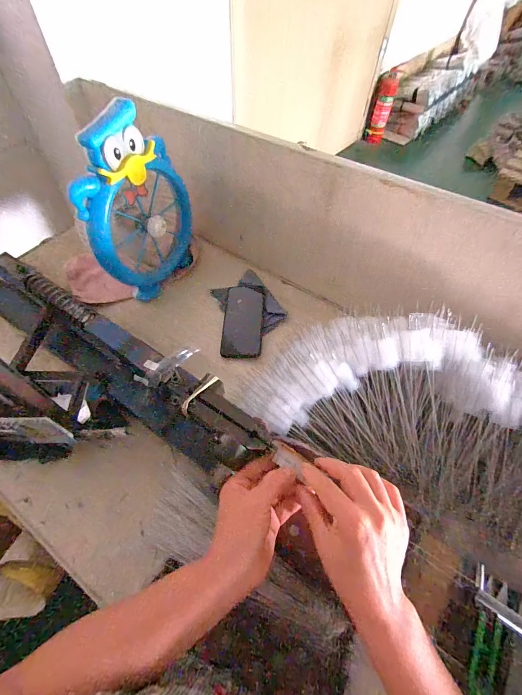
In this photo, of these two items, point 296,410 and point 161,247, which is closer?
point 296,410

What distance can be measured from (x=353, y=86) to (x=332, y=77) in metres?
0.293

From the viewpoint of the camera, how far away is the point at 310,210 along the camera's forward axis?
57.3cm

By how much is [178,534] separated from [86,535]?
0.439 feet

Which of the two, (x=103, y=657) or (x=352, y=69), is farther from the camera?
(x=352, y=69)

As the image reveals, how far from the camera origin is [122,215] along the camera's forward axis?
1.978 ft

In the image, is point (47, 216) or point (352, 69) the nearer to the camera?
point (47, 216)

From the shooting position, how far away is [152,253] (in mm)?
660

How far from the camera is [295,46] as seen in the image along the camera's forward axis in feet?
5.151

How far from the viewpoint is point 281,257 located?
2.213 feet

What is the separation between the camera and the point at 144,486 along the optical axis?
47.3 cm

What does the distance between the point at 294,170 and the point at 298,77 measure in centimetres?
166.1

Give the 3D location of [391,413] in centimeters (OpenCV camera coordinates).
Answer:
(18.4, 9.4, 45.4)

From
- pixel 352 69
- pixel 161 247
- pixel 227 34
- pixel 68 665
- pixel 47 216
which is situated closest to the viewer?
pixel 68 665

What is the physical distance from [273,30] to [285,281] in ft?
4.621

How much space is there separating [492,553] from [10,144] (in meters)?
1.359

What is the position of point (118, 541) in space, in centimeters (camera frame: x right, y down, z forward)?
(-19.7, 26.7, 44.2)

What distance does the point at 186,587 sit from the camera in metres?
0.282

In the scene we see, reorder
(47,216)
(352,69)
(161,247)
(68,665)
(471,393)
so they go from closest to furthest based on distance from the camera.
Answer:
(68,665), (471,393), (161,247), (47,216), (352,69)

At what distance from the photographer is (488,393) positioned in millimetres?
423

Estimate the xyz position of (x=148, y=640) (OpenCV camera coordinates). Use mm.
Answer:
(-90, 235, 257)

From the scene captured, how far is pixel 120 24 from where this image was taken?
825mm

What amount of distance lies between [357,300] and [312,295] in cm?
9.5
